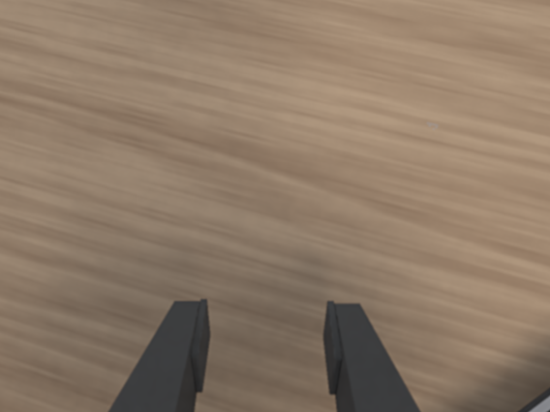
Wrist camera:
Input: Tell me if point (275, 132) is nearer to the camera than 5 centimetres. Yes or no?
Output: no
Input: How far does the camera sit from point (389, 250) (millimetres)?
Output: 118 millimetres
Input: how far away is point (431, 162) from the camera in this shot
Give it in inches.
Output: 4.9 inches
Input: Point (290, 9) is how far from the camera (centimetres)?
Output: 13.8 centimetres
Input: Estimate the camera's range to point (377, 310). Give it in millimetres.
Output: 115 millimetres
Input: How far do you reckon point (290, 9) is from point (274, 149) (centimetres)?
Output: 4.4 centimetres
